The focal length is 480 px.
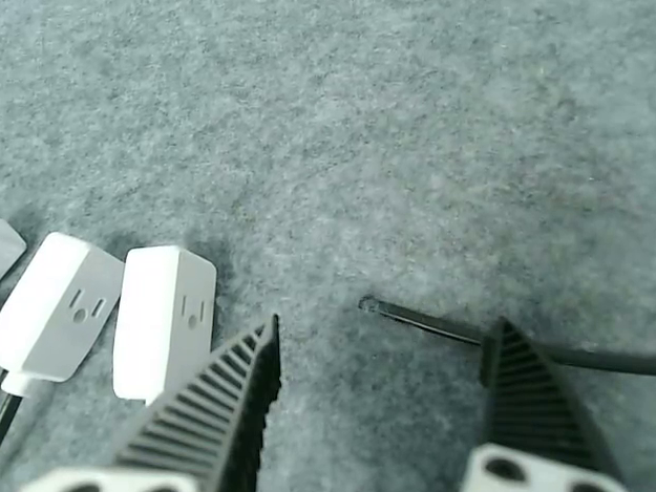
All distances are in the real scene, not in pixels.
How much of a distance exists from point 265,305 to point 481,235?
0.074m

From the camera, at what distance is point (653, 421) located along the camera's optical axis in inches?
5.14

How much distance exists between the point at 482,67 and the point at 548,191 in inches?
2.13

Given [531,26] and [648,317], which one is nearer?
[648,317]

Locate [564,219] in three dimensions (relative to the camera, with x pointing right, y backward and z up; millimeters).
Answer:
(74, -153, 8)

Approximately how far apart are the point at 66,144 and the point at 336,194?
0.114 m

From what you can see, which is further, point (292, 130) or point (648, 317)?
point (292, 130)

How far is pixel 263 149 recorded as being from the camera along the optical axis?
17.9cm

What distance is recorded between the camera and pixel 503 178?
16.0cm

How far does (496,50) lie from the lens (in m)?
0.178

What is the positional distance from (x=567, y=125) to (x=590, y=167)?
0.017m

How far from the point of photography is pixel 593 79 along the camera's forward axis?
0.167 m

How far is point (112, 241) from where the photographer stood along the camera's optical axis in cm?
17.4

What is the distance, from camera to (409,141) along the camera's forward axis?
0.171 meters

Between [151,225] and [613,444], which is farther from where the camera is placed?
[151,225]

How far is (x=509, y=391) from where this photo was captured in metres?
0.094

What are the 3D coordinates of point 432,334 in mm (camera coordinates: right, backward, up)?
(32, -147, -27)
